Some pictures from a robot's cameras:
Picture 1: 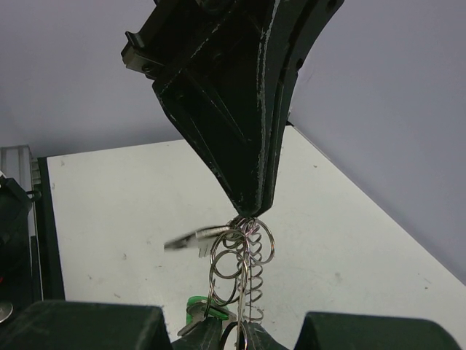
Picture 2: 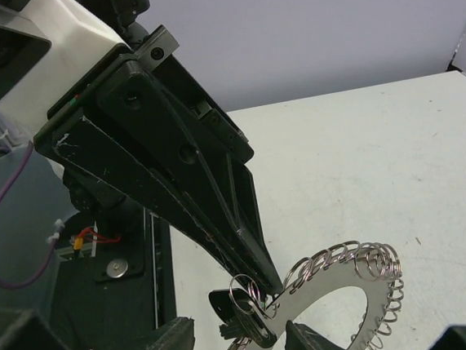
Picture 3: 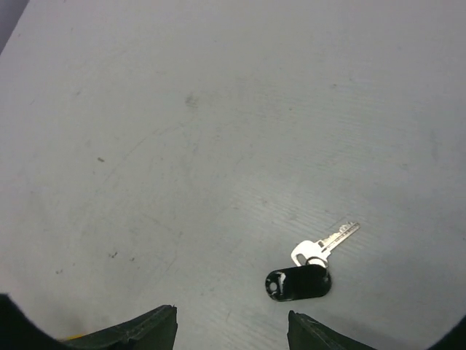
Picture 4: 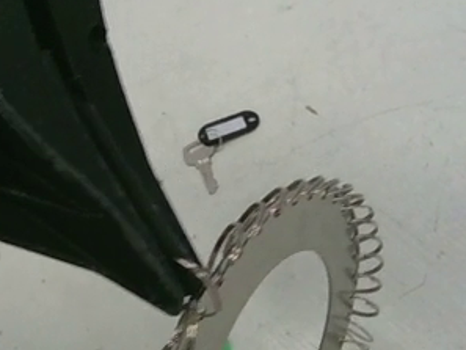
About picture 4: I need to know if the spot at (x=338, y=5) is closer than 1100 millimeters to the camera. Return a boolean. true
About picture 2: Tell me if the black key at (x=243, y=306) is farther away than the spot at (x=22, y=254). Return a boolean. false
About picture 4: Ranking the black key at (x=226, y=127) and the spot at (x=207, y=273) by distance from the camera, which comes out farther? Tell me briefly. My answer is the black key at (x=226, y=127).
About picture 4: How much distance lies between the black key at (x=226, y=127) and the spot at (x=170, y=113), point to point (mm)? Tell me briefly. That's roughly 59 millimeters.
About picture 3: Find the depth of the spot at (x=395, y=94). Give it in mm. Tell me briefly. Close to 195 millimeters.
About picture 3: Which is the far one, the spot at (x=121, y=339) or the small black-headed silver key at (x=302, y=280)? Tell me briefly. It's the small black-headed silver key at (x=302, y=280).
